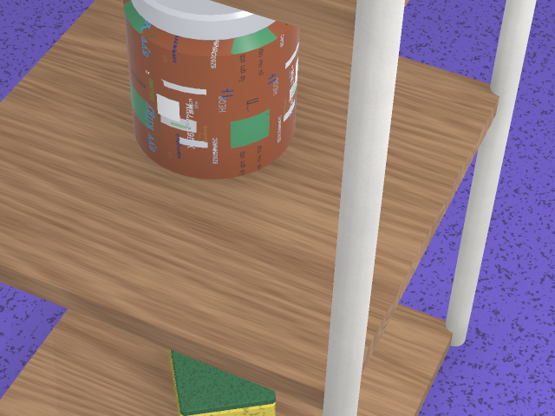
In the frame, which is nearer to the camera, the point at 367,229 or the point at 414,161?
the point at 367,229

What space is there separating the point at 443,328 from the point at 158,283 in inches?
12.30

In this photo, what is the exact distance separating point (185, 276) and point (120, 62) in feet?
0.540

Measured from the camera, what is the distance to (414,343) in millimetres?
865

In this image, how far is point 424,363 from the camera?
85.4cm

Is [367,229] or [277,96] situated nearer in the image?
[367,229]

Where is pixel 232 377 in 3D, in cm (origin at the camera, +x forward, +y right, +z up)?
(79.6, -2.8, -10.5)

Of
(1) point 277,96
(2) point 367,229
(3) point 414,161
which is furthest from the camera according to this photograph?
(3) point 414,161

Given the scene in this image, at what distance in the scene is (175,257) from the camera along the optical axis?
0.629 m

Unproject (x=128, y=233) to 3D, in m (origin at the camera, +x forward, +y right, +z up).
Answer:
(0.639, -0.074, -0.013)

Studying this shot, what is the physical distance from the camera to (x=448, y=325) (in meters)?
0.870

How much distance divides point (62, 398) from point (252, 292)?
10.33 inches

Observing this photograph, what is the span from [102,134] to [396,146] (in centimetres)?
15.8

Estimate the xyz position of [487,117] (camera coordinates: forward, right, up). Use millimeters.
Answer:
(703, 115, 50)

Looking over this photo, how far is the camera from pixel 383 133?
17.58 inches

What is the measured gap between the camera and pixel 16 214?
646mm

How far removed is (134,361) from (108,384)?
0.024 m

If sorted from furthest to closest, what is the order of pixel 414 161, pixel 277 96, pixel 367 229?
pixel 414 161 > pixel 277 96 > pixel 367 229

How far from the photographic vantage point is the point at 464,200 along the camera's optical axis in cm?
97.7

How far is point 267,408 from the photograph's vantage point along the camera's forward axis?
2.598 feet

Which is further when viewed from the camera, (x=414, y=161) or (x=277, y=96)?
(x=414, y=161)

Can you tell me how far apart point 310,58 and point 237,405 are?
217 millimetres

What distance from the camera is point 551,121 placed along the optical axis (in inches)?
40.96
